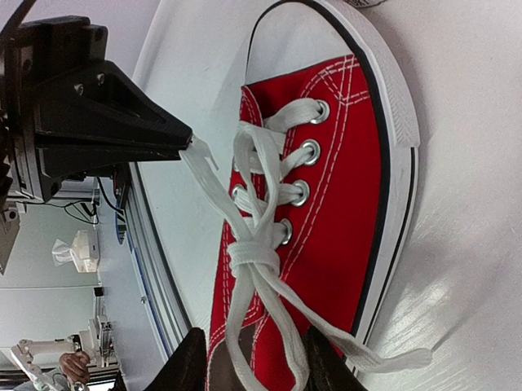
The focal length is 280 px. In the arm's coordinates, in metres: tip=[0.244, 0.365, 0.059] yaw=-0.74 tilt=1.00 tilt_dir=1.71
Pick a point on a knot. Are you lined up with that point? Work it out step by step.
Knot: at (243, 252)
Going straight down, the gripper lands at: (278, 330)
Offset right in the image ≈ -0.004 m
Offset up in the image ≈ 0.031 m
Image right, in the arm's axes = (cos(yaw), sin(yaw)) = (cos(-0.74), sin(-0.74)) = (0.738, -0.674)
Image up, in the arm's axes = (-sin(yaw), cos(yaw)) = (0.674, 0.738)
Move = offset right · image right + offset up · image up = -0.004 · (0.738, -0.674) + 0.031 · (0.674, 0.738) = (0.018, 0.026) m
Goal = tip + move = (0.244, 0.365) + (0.018, 0.026) = (0.262, 0.391) m
Distance to move = √(0.018² + 0.026²) = 0.032 m
Lined up (within 0.02 m)? 0.032 ≥ 0.02, so no
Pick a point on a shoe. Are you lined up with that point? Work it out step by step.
Shoe: at (316, 207)
Going straight down, the gripper lands at: (278, 330)
Offset right in the image ≈ 0.013 m
Offset up in the image ≈ 0.047 m
Image right, in the arm's axes = (cos(yaw), sin(yaw)) = (cos(-0.74), sin(-0.74)) = (0.738, -0.674)
Image up, in the arm's axes = (-sin(yaw), cos(yaw)) = (0.674, 0.738)
Move = offset right · image right + offset up · image up = 0.013 · (0.738, -0.674) + 0.047 · (0.674, 0.738) = (0.041, 0.026) m
Goal = tip + move = (0.244, 0.365) + (0.041, 0.026) = (0.285, 0.391) m
Distance to move = √(0.041² + 0.026²) = 0.049 m
Lined up (within 0.02 m)? 0.049 ≥ 0.02, so no
